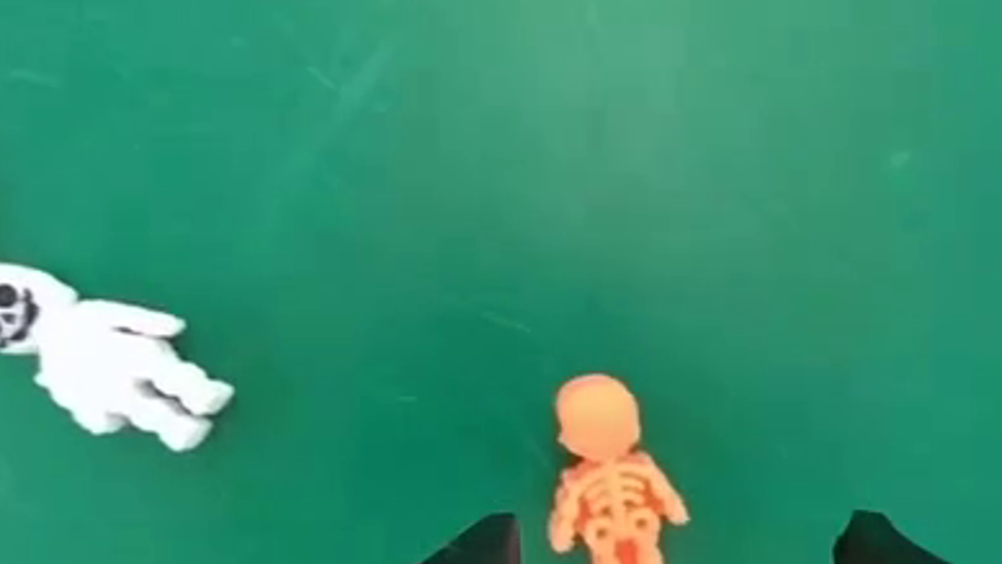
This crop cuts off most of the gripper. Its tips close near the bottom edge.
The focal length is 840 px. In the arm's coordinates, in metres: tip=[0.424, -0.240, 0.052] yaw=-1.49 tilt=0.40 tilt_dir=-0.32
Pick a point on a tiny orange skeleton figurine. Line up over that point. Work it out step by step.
Tiny orange skeleton figurine: at (609, 490)
Where the gripper would land: (643, 522)
Offset right in the image ≈ -0.006 m
Offset up in the image ≈ 0.004 m
Image right, in the arm's axes = (cos(yaw), sin(yaw)) = (cos(-1.49), sin(-1.49)) = (0.081, -0.997)
Image up, in the arm's axes = (-sin(yaw), cos(yaw)) = (0.997, 0.081)
Move = offset right · image right + offset up · image up = -0.006 · (0.081, -0.997) + 0.004 · (0.997, 0.081) = (0.004, 0.006) m
Target = tip + move = (0.424, -0.240) + (0.004, 0.006) = (0.428, -0.234) m
Distance to move = √(0.004² + 0.006²) = 0.007 m
Lined up before the move (within 0.02 m)? 0.007 < 0.02, so yes
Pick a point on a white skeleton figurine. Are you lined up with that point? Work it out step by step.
White skeleton figurine: at (88, 354)
Where the gripper would land: (643, 522)
Offset right in the image ≈ -0.089 m
Offset up in the image ≈ 0.026 m
Image right, in the arm's axes = (cos(yaw), sin(yaw)) = (cos(-1.49), sin(-1.49)) = (0.081, -0.997)
Image up, in the arm's axes = (-sin(yaw), cos(yaw)) = (0.997, 0.081)
Move = offset right · image right + offset up · image up = -0.089 · (0.081, -0.997) + 0.026 · (0.997, 0.081) = (0.019, 0.091) m
Target = tip + move = (0.424, -0.240) + (0.019, 0.091) = (0.443, -0.149) m
Distance to move = √(0.019² + 0.091²) = 0.093 m
Lined up (within 0.02 m)? 0.093 ≥ 0.02, so no
